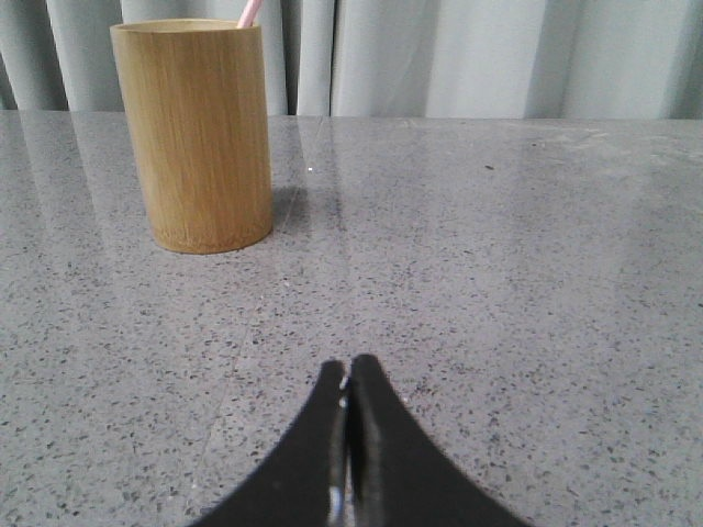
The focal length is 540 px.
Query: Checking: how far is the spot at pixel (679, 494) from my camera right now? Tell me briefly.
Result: Roughly 183 mm.
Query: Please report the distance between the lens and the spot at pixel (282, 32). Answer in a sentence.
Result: The camera is 639 mm from the spot at pixel (282, 32).
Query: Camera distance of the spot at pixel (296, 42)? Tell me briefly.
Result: Close to 645 mm.
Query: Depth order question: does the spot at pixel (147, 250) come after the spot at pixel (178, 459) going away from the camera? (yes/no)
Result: Yes.
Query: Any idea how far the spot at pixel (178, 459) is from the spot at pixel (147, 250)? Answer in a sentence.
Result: My estimate is 173 mm.
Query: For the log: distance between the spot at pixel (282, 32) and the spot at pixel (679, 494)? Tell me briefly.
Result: Straight line: 598 mm.
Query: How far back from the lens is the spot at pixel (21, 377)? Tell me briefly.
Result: Roughly 234 mm.
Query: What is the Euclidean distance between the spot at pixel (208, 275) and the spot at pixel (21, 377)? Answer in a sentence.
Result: My estimate is 106 mm.
